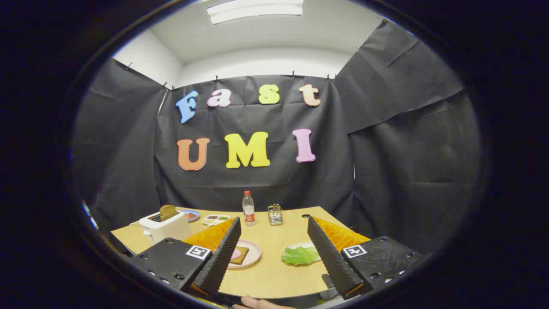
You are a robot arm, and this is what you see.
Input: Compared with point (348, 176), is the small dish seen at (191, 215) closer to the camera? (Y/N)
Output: Y
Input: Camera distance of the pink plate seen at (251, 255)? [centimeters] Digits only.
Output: 37
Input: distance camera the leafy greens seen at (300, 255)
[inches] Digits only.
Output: 14
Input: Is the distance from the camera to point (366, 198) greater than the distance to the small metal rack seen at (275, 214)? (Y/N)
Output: Y
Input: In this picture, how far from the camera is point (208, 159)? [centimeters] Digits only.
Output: 104
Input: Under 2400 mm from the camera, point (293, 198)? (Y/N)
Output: Y
